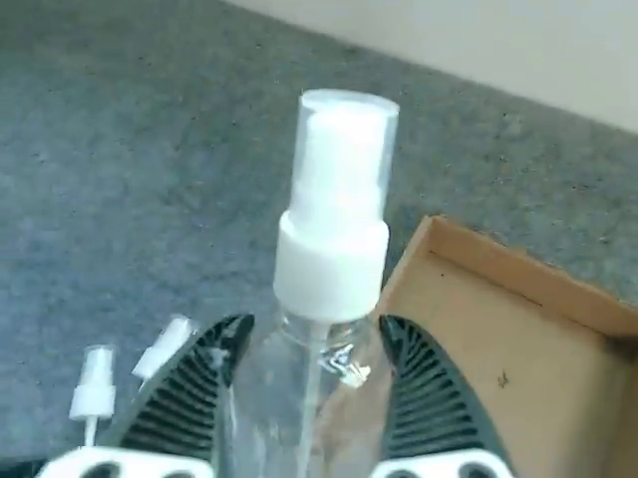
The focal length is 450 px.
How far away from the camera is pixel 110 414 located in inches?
10.22

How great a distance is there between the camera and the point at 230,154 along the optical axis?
0.347 m

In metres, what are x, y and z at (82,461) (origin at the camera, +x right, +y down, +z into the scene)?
(-0.039, 0.035, 0.071)

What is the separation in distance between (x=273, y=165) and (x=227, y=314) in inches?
4.65

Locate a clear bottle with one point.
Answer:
[290, 399]

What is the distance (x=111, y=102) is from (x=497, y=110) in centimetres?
31.5

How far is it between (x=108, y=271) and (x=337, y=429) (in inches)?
9.99

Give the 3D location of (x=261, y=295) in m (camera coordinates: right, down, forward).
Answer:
(-0.046, 0.037, 0.297)

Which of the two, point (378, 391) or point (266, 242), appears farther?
point (266, 242)

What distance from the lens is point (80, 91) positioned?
381 mm

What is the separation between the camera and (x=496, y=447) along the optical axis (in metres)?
0.079

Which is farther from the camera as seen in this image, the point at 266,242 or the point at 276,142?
the point at 276,142

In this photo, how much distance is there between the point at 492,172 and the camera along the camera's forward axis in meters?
0.332

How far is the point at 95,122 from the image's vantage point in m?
0.365

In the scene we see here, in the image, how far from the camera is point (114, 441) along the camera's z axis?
0.076m

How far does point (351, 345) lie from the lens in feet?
0.349

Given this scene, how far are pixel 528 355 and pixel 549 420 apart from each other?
0.038 meters

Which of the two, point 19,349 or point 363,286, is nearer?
point 363,286

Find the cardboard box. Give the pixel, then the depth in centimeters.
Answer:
(518,340), 27.9 centimeters
